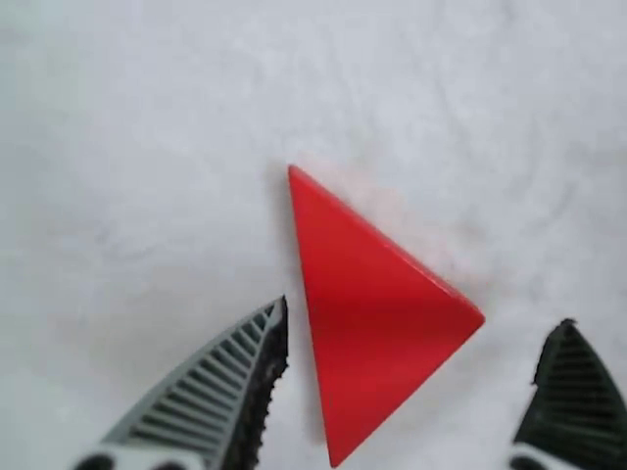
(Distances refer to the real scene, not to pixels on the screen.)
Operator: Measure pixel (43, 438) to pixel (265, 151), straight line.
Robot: Roughly 130 mm.
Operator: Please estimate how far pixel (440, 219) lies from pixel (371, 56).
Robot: Roughly 46 mm in a straight line.
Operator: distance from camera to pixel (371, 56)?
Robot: Its depth is about 108 mm.
